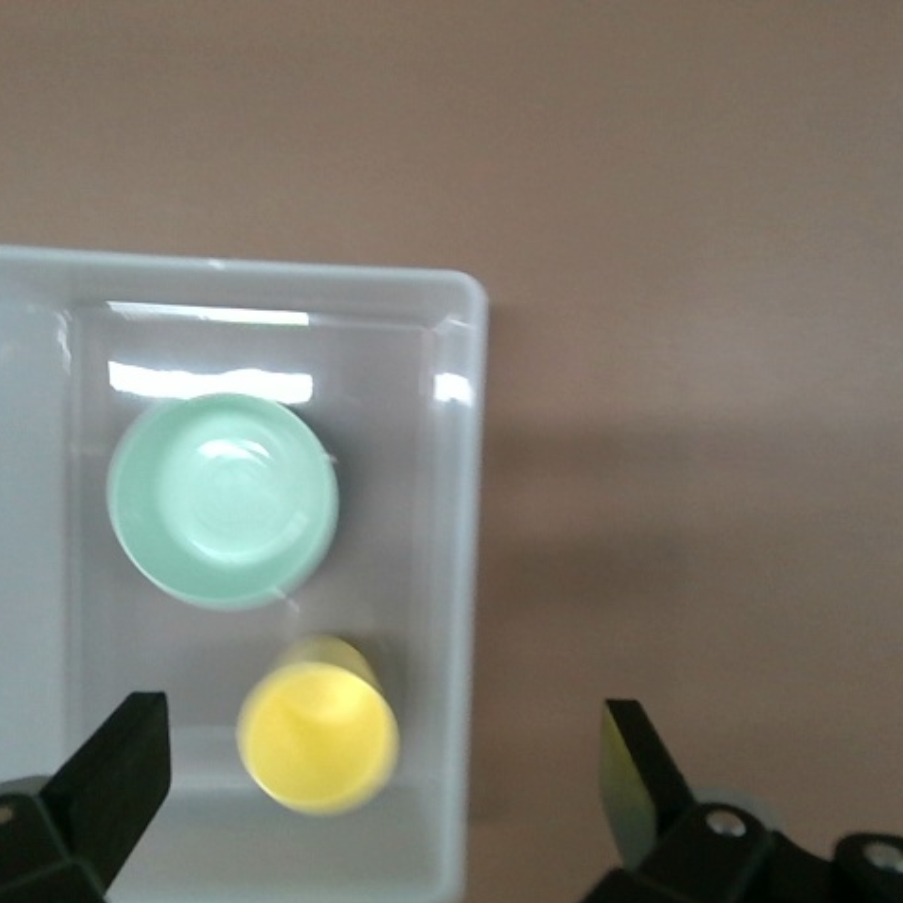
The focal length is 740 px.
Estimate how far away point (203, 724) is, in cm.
45.7
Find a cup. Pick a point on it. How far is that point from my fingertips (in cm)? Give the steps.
Where the fingertips would meet: pixel (387, 739), depth ≈ 16.4 cm
Cup: pixel (317, 724), depth ≈ 43.0 cm
Forward = object depth - fingertip depth = 43.0 - 16.4 = 26.6 cm
Right of the fingertips ≈ -5.8 cm
Down from the fingertips ≈ 9.2 cm
Total distance = √(forward² + right² + down²) = √(26.6² + (-5.8)² + 9.2²) = 28.7 cm
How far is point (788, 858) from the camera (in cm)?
10.3
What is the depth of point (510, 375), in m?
0.459
